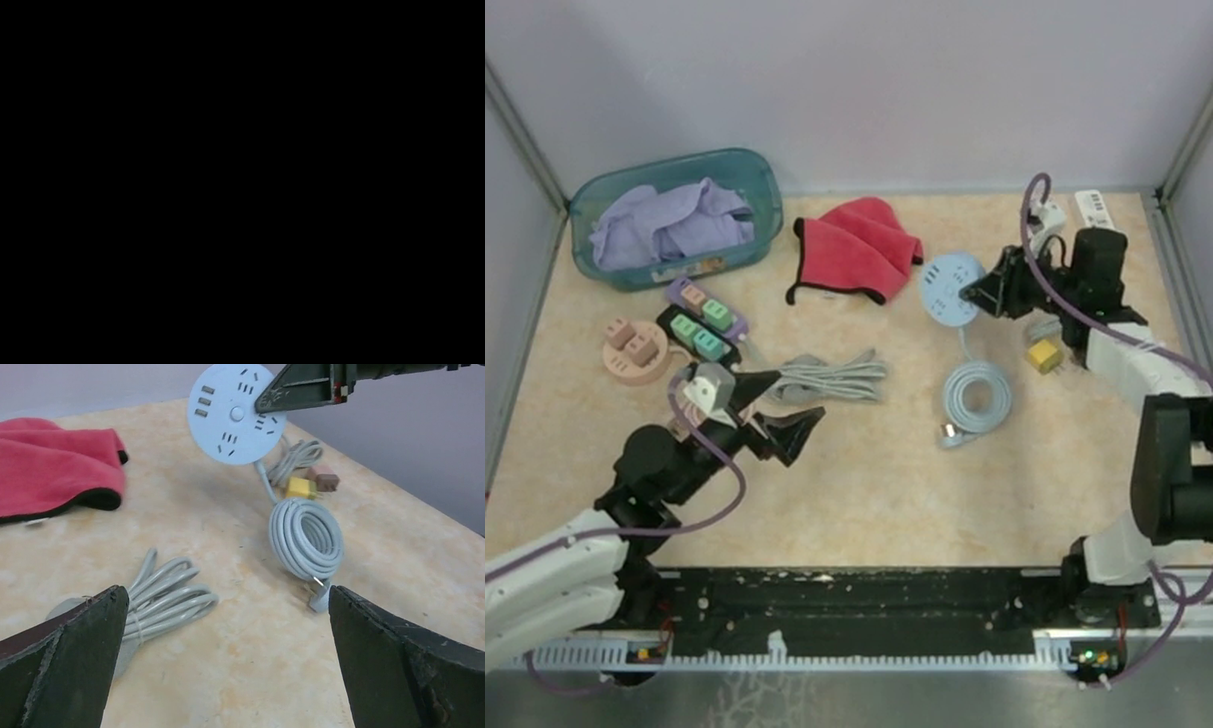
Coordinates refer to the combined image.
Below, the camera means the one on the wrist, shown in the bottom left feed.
In order to align with the red cloth at pixel (28,466), should the arm translate left or right? Tell me briefly.
=> Going by the photo, left.
The red cloth at pixel (28,466) — depth? Answer in a sentence.
=> I'd say 42.9 centimetres.
